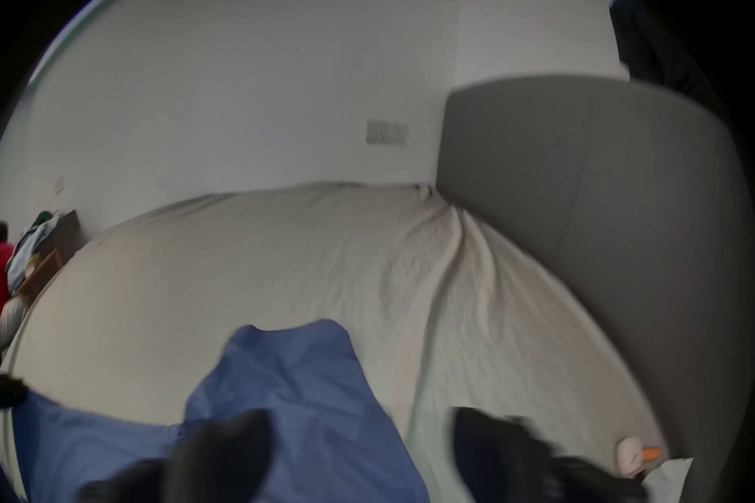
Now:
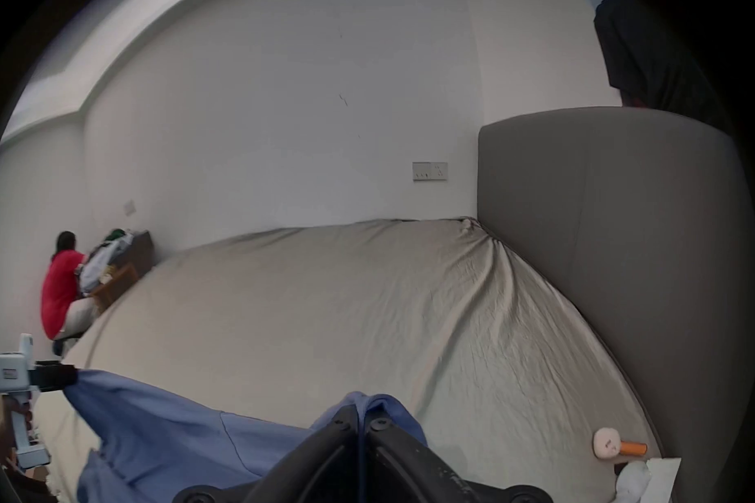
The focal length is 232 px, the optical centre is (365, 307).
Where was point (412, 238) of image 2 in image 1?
[362, 202]
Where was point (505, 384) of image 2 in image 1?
[510, 393]
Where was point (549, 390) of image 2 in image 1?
[561, 394]
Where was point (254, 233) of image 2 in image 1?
[182, 202]
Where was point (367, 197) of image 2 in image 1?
[312, 157]
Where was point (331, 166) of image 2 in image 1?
[273, 122]
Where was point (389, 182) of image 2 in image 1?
[338, 141]
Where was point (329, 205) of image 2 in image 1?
[267, 166]
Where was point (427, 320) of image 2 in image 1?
[388, 299]
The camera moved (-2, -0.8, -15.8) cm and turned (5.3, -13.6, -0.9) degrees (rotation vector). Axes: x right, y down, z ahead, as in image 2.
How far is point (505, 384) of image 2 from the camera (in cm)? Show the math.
Match in image 1: (510, 393)
Lens distortion: too large to triangulate
Estimated depth ≈ 32.2 cm
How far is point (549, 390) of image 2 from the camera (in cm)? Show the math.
Match in image 1: (561, 394)
Lens distortion: too large to triangulate
Estimated depth ≈ 29.3 cm
